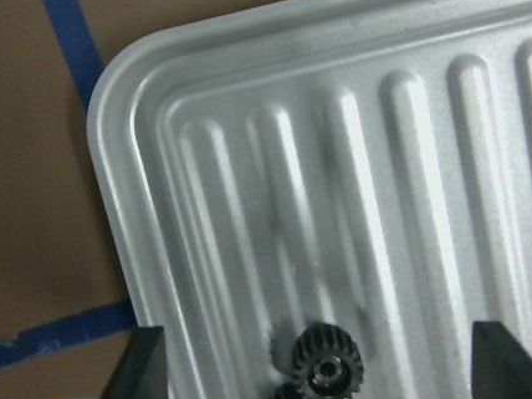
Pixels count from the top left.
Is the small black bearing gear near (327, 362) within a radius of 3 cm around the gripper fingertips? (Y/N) Y.
